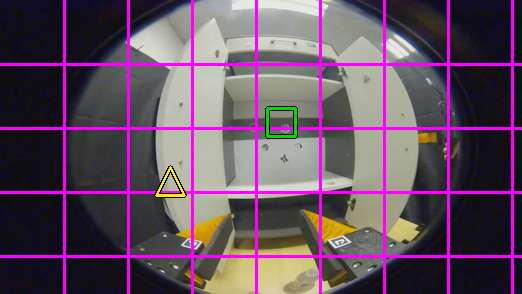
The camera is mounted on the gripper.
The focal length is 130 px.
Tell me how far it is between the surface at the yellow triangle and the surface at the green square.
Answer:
62.5 centimeters
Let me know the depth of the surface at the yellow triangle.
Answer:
14.0 centimeters
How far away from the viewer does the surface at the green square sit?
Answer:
68.1 centimeters
